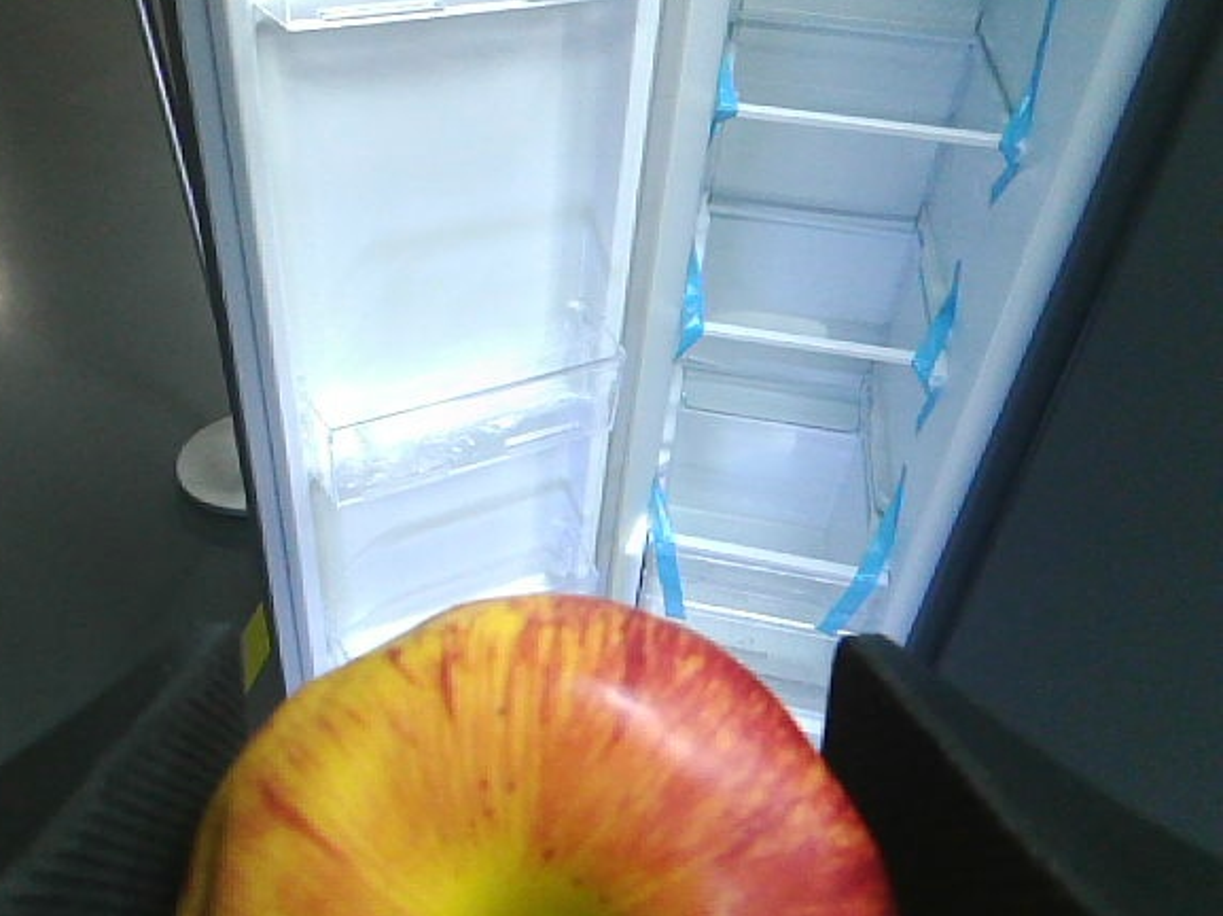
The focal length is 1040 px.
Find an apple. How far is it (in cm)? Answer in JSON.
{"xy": [547, 789], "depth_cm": 8.8}
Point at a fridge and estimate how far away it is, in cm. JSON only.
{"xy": [636, 280], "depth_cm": 94.3}
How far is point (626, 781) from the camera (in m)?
0.09
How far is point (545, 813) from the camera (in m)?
0.09
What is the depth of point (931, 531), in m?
1.19
